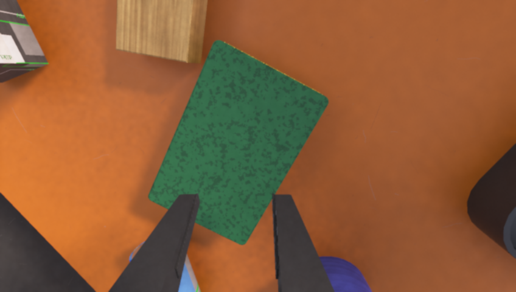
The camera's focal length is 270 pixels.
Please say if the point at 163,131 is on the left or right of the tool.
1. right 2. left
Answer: 2
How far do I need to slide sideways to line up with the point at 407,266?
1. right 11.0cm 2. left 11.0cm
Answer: 1
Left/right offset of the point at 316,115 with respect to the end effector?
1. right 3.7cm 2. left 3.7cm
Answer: 1
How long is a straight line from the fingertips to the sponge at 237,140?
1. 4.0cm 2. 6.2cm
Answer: 1
